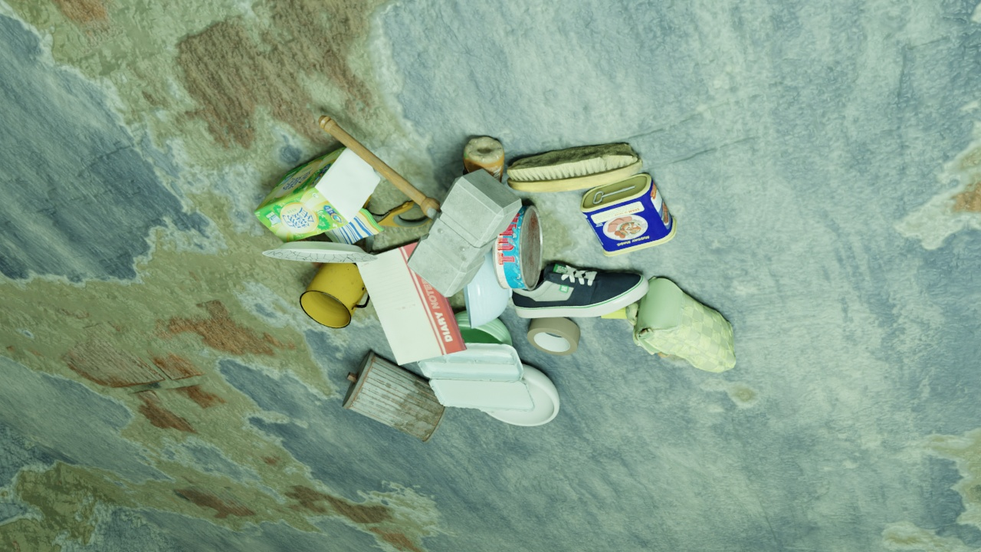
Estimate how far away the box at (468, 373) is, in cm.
131.7
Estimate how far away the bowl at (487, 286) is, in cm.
115.7
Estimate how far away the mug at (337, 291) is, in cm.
130.3
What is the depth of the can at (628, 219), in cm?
103.0
